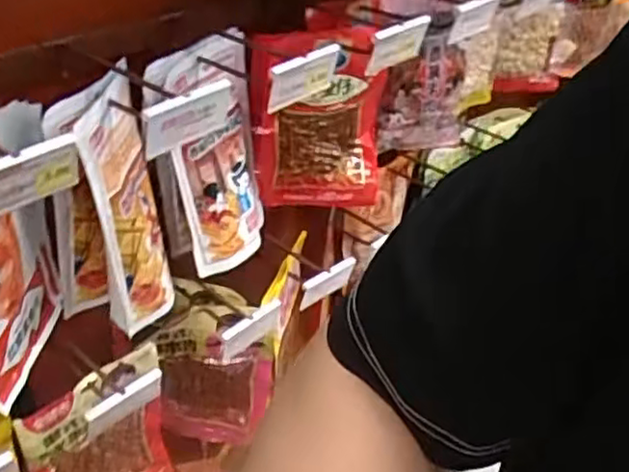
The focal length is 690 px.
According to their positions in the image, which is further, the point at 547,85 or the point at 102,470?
the point at 547,85

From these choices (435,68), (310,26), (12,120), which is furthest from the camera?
(435,68)

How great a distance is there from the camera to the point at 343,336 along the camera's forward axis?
11.88 inches

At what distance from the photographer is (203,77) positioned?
725 millimetres

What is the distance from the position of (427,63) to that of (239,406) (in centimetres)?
57.3

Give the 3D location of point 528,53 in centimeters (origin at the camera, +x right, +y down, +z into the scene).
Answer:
(40.3, -34.4, 132.9)

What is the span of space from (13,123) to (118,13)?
44.5 cm

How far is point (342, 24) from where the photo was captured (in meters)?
0.81

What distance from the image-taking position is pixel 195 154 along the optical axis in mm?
742

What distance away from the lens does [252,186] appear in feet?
2.78

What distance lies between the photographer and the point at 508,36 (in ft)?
4.13

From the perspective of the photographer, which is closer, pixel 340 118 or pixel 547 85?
pixel 340 118

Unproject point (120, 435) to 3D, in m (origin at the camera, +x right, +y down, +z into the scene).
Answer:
(-0.226, 0.234, 0.797)

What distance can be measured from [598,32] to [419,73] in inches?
24.00

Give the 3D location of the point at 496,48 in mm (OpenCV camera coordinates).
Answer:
(318, -327, 1228)

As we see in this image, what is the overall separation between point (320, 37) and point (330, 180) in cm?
17.8

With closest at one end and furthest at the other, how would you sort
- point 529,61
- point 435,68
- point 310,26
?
point 310,26
point 435,68
point 529,61

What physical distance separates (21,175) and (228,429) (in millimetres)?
569

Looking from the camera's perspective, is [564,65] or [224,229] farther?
[564,65]

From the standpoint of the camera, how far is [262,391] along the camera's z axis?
0.93 meters

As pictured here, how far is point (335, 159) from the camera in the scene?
2.820 ft

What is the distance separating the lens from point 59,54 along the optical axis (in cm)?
65.6

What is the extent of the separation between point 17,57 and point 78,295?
0.806ft
